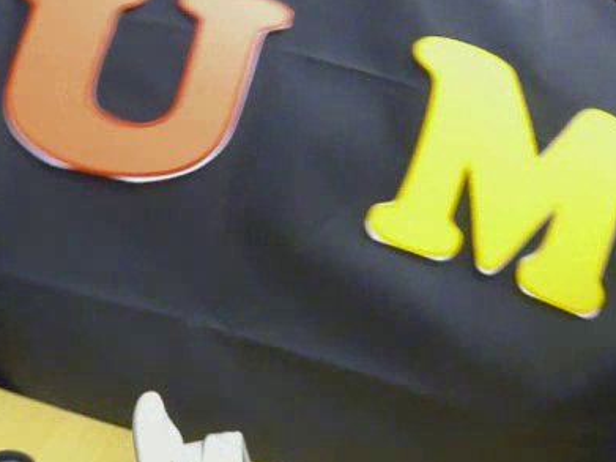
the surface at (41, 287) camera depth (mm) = 497
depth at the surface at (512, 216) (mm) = 560
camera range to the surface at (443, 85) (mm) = 540
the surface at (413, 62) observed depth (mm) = 537
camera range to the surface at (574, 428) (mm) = 613
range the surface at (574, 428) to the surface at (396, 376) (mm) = 324
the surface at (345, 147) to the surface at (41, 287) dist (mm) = 379
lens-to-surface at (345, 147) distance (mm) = 535
